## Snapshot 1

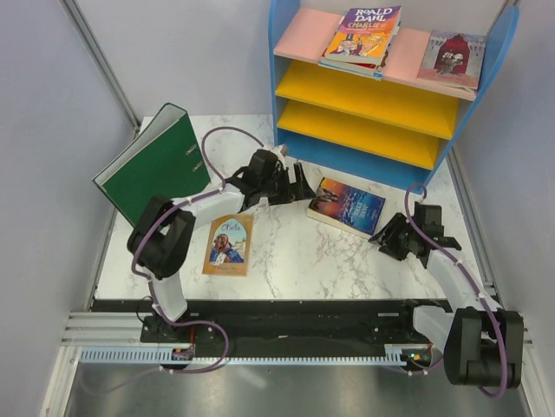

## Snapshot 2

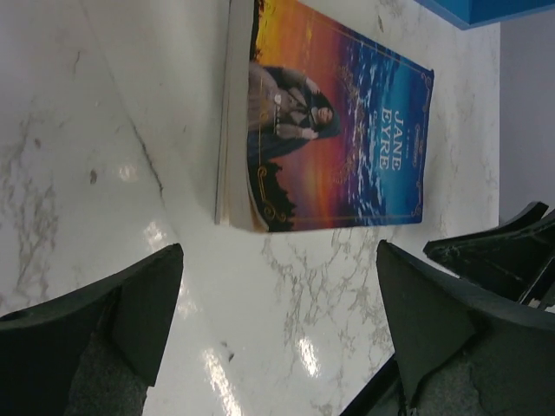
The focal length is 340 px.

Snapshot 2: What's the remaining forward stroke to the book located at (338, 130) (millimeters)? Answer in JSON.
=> {"result_mm": 119}
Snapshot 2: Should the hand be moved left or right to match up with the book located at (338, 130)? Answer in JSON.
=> {"result": "right"}
